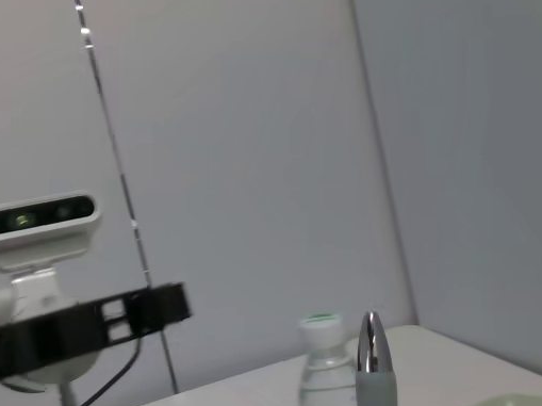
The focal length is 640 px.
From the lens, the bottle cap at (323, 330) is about forty-five centimetres away.
